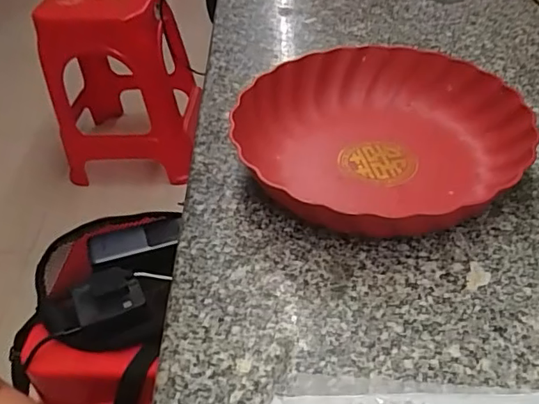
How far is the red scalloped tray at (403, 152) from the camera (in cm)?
43.3
